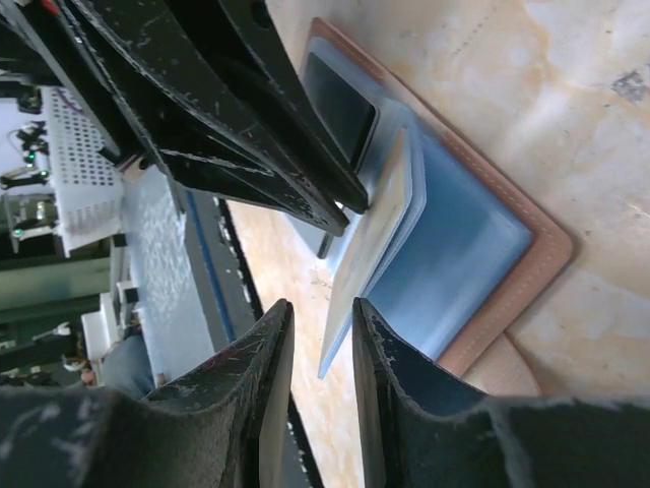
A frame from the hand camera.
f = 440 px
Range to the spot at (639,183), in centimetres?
10.5 cm
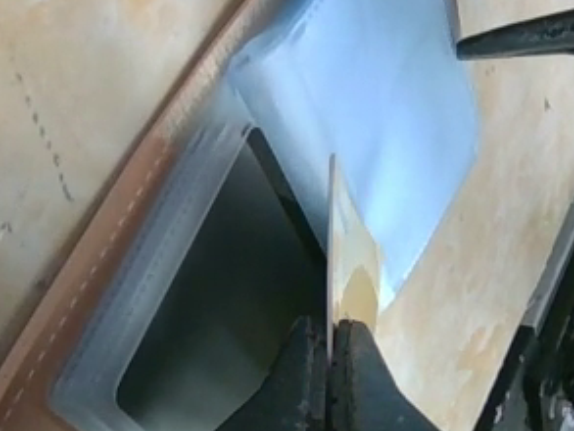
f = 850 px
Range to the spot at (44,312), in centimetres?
12.3 cm
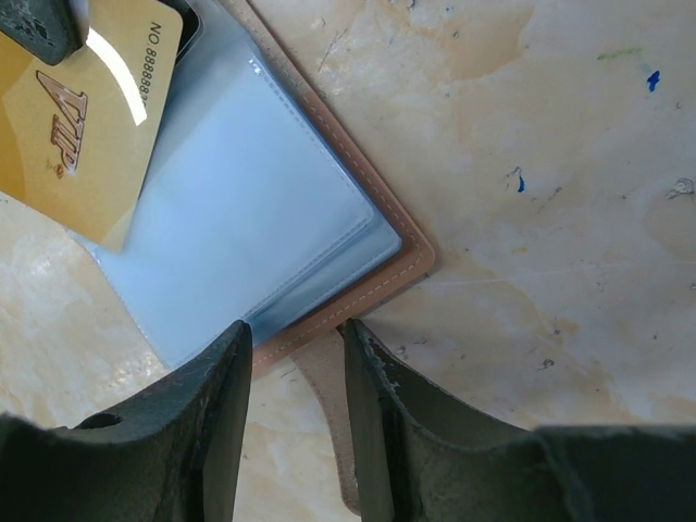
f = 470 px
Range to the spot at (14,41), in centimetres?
11.3 cm
